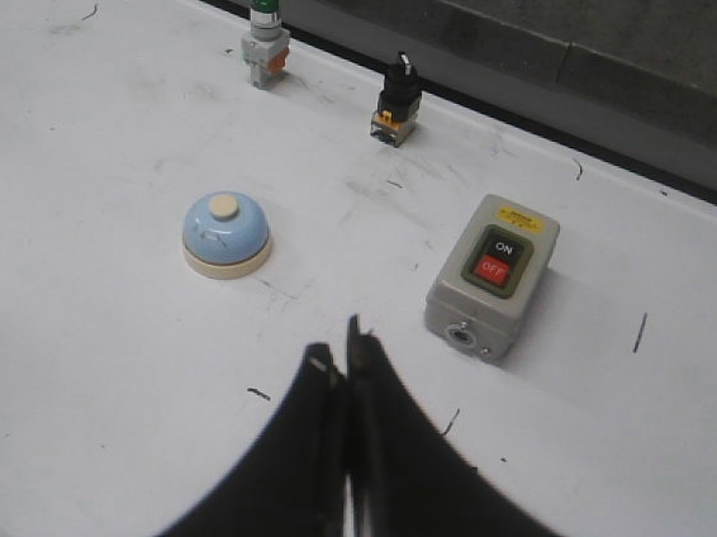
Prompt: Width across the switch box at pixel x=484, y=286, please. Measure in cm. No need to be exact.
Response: 5 cm

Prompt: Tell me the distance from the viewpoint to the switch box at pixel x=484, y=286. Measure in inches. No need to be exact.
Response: 15 in

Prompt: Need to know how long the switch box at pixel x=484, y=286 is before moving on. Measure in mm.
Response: 107 mm

